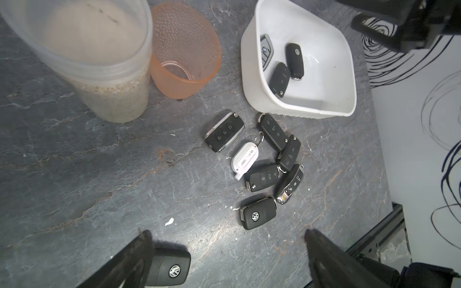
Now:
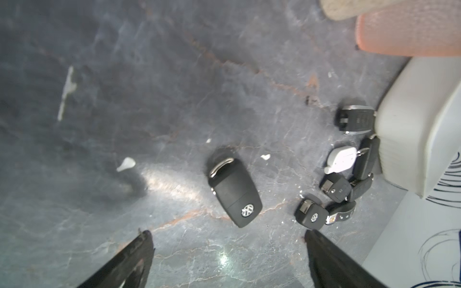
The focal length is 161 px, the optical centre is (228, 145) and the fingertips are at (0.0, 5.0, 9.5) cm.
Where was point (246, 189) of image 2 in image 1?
[161, 259]
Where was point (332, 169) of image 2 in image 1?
[240, 173]
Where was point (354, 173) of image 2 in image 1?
[274, 149]
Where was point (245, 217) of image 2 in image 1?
[176, 276]
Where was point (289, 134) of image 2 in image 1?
[176, 192]
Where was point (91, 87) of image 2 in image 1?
out of view
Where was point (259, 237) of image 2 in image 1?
[223, 266]
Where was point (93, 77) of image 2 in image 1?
out of view
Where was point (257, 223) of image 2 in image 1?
[210, 259]
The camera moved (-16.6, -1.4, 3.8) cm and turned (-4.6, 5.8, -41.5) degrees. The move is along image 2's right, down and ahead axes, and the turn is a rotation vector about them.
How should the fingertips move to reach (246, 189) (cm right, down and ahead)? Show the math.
Match in image 1: (161, 259)
Lens distortion: small
With the camera's turn undone = (161, 259) rotated by (4.6, -5.8, 41.5) degrees = (88, 169)
Shift in x = 88 - 246 = -158 px
Pixels from centre = 88 - 228 = -140 px
Depth = (focal length × move right - pixels from centre × move ahead) / shift = (161 × (-16.6) - (-140) × 3.8) / (-158) = (-2672.6 - (-532)) / (-158) = -2140.6 / (-158) = 13.5 cm
Right of the camera ≈ 1.5 cm
Down from the camera ≈ 3.5 cm
From the fingertips = (right, down, depth) - fingertips = (1.5, 3.5, 13.5) - (0.0, 5.0, 9.5) = (1.5, -1.5, 4.0) cm
Between the fingers? no
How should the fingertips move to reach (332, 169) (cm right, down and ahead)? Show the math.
Match in image 1: (240, 173)
Lens distortion: small
With the camera's turn undone = (240, 173) rotated by (4.6, -5.8, 41.5) degrees = (208, 156)
Shift in x = 208 - 332 = -124 px
Pixels from centre = 208 - 228 = -20 px
Depth = (focal length × move right - pixels from centre × move ahead) / shift = (161 × (-16.6) - (-20) × 3.8) / (-124) = (-2672.6 - (-76)) / (-124) = -2596.6 / (-124) = 20.9 cm
Right of the camera ≈ 13.5 cm
Down from the camera ≈ 2.9 cm
From the fingertips = (right, down, depth) - fingertips = (13.5, 2.9, 20.9) - (0.0, 5.0, 9.5) = (13.5, -2.1, 11.4) cm
Between the fingers? no
